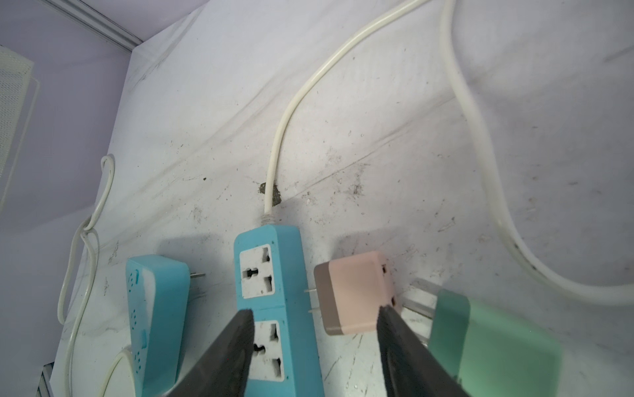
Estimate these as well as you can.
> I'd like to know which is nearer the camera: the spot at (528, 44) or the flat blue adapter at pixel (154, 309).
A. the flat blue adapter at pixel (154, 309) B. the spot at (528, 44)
B
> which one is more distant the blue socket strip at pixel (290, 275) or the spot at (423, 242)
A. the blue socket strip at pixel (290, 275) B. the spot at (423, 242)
A
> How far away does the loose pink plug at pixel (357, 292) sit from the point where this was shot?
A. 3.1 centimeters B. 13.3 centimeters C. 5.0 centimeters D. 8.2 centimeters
B
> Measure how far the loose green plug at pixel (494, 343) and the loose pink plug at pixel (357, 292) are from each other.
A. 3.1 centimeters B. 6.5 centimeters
B
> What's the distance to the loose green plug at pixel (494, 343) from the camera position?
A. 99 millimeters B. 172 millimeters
A
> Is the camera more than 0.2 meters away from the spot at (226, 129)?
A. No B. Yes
B
